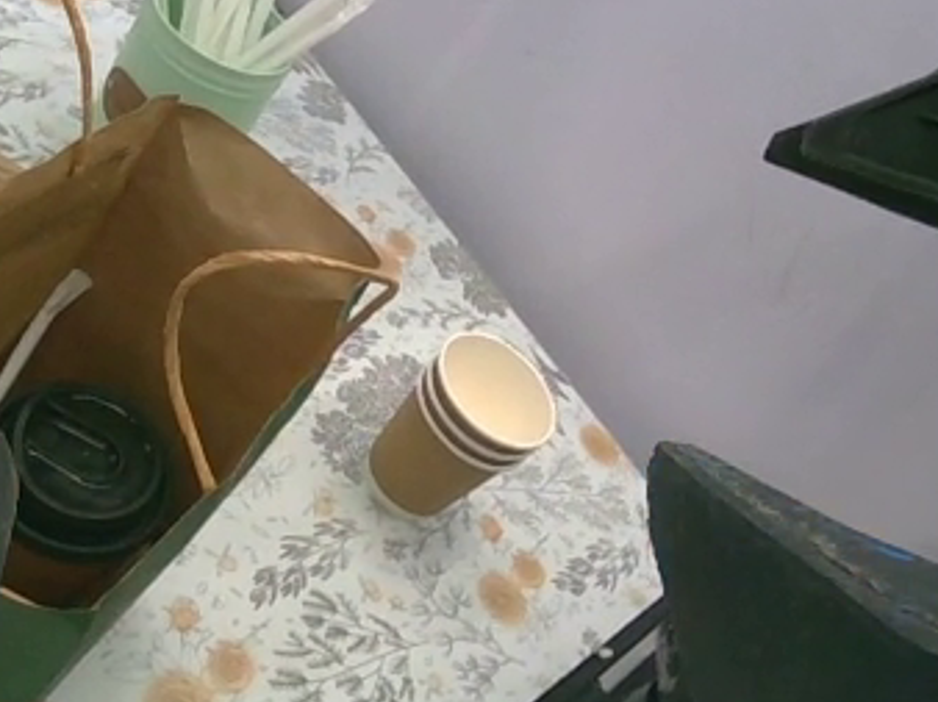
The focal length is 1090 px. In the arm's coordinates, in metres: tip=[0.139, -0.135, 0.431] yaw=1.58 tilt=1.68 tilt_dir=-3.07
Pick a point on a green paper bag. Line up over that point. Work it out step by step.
Green paper bag: at (231, 278)
Spot straight below the gripper: below the image
Gap right in the image ≈ 0.057 m
Gap up in the image ≈ 0.255 m
Image right, in the arm's axes = (cos(yaw), sin(yaw)) = (cos(1.58), sin(1.58)) = (-0.009, 1.000)
Image up, in the arm's axes = (-sin(yaw), cos(yaw)) = (-1.000, -0.009)
Move = gap right · image right + gap up · image up = 0.057 · (-0.009, 1.000) + 0.255 · (-1.000, -0.009) = (-0.256, 0.055) m
New position = tip + move = (0.139, -0.135) + (-0.256, 0.055) = (-0.117, -0.080) m
Length of the move = √((-0.256)² + 0.055²) = 0.262 m
Lined up already (within 0.02 m)? 0.262 ≥ 0.02, so no
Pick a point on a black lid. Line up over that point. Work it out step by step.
Black lid: at (90, 459)
Spot straight below the gripper: below the image
Gap right in the image ≈ 0.037 m
Gap up in the image ≈ 0.214 m
Image right, in the arm's axes = (cos(yaw), sin(yaw)) = (cos(1.58), sin(1.58)) = (-0.009, 1.000)
Image up, in the arm's axes = (-sin(yaw), cos(yaw)) = (-1.000, -0.009)
Move = gap right · image right + gap up · image up = 0.037 · (-0.009, 1.000) + 0.214 · (-1.000, -0.009) = (-0.214, 0.035) m
New position = tip + move = (0.139, -0.135) + (-0.214, 0.035) = (-0.075, -0.100) m
Length of the move = √((-0.214)² + 0.035²) = 0.217 m
Lined up already (within 0.02 m)? 0.217 ≥ 0.02, so no
